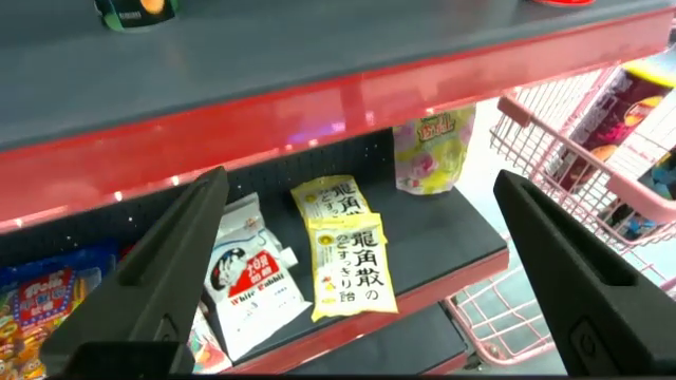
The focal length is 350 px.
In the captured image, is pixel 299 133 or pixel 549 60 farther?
pixel 549 60

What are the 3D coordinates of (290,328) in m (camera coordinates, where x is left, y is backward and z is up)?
(0.073, -0.528, -0.200)

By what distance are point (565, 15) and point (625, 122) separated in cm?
31.4

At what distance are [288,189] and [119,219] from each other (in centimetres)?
30.8

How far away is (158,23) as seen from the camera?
0.294m

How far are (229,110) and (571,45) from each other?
29.1cm

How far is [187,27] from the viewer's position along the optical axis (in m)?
0.289

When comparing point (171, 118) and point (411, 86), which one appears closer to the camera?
point (171, 118)

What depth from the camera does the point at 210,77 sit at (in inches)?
8.89

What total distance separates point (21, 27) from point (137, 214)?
368 mm

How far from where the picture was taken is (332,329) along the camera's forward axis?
1.769ft

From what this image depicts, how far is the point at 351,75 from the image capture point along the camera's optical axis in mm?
234

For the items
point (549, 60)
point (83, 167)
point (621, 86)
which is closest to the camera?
point (83, 167)

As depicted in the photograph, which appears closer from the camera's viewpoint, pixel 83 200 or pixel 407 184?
pixel 83 200

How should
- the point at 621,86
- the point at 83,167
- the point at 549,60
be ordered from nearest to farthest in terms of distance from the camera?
the point at 83,167 < the point at 549,60 < the point at 621,86

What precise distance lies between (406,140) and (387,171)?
0.113 meters

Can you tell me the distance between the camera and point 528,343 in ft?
3.291

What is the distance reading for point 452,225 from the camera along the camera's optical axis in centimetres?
67.0

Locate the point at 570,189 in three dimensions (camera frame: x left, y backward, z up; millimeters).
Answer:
(-389, -577, 14)

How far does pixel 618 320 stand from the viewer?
0.073m

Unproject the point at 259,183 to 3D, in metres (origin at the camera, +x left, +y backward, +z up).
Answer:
(0.155, -0.676, 0.028)

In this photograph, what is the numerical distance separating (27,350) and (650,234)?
0.873 metres

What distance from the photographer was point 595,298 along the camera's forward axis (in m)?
0.079
